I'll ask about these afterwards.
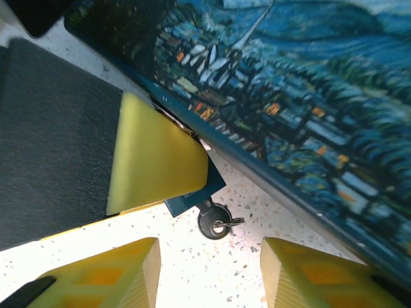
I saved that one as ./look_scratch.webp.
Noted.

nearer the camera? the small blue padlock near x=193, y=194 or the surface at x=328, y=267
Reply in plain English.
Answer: Going with the surface at x=328, y=267.
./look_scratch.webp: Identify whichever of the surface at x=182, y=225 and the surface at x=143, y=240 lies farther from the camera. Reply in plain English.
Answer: I'd go with the surface at x=182, y=225.
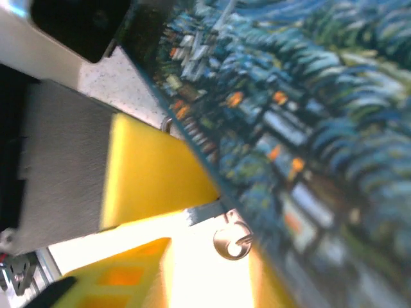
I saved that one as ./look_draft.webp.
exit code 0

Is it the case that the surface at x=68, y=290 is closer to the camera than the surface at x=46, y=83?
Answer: yes
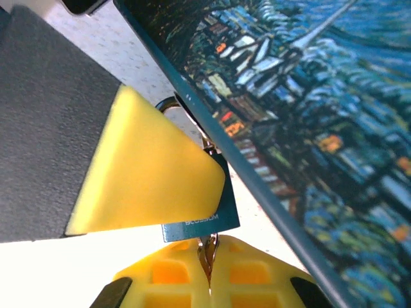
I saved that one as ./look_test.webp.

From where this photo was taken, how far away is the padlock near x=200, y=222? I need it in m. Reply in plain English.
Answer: 0.076 metres, roughly.
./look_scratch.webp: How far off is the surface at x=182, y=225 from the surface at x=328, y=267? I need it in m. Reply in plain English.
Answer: It's about 0.110 metres.
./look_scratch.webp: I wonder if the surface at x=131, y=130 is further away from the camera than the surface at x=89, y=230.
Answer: no
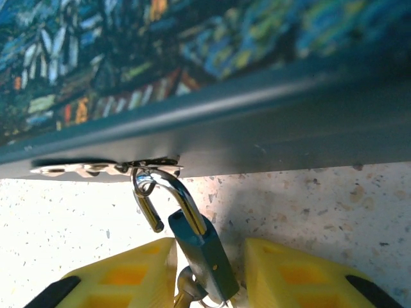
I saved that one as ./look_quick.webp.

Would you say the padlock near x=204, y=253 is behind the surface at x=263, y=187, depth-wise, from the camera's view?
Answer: no
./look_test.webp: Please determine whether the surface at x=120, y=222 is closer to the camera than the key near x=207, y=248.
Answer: yes
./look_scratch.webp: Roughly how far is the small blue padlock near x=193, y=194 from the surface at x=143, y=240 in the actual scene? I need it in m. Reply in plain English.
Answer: Close to 0.024 metres.
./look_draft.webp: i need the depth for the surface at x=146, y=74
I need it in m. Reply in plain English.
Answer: Close to 0.091 metres.
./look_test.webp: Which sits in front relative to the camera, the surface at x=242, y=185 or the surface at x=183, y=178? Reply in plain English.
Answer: That would be the surface at x=183, y=178.
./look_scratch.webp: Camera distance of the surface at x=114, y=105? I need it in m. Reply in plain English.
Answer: The surface at x=114, y=105 sits about 0.070 metres away.
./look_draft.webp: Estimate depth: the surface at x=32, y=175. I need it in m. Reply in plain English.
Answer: I'd estimate 0.081 metres.
